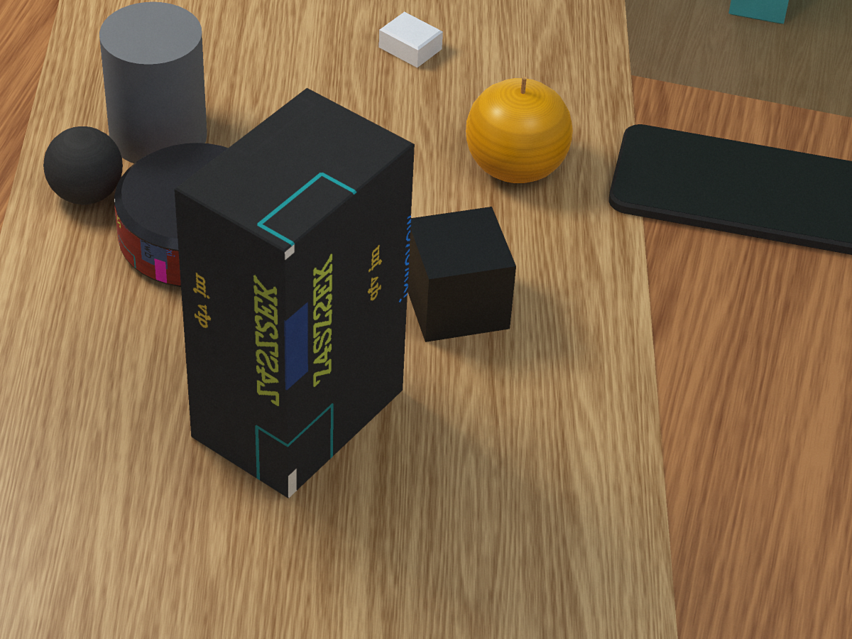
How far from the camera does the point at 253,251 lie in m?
0.841

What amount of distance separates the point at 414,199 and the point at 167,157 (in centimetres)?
14.0

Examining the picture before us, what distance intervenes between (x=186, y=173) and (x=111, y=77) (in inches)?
2.85

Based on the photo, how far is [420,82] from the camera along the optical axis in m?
1.172

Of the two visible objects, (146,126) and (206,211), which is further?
(146,126)

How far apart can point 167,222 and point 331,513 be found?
19.0cm

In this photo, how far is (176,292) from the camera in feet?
3.410

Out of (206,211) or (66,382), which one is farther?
(66,382)

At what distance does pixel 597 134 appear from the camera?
114.5cm

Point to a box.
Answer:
(295, 287)

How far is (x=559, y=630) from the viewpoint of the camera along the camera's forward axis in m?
0.898

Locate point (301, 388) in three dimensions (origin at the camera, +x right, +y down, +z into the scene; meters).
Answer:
(-0.057, 0.031, 0.900)

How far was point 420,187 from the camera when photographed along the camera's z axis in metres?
1.106

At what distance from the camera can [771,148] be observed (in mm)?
1129

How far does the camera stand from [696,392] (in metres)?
1.006

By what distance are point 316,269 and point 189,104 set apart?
26.4 cm

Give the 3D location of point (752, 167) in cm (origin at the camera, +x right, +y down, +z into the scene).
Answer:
(18.6, -8.6, 111.7)

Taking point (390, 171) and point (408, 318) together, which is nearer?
point (390, 171)
